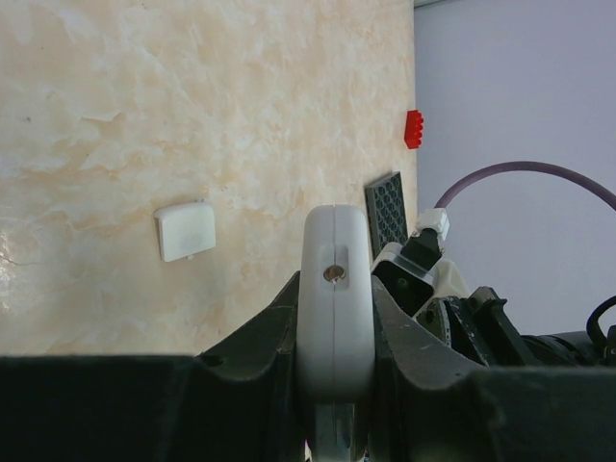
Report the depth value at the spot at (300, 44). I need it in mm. 439 mm.
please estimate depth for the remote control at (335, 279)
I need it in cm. 9.7 cm.
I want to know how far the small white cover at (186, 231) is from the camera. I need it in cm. 29.8 cm.
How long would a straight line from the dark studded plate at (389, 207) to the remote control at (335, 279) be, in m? 0.555 m.
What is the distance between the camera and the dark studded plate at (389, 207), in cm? 63.7 cm.
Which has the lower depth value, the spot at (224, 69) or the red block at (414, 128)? The spot at (224, 69).
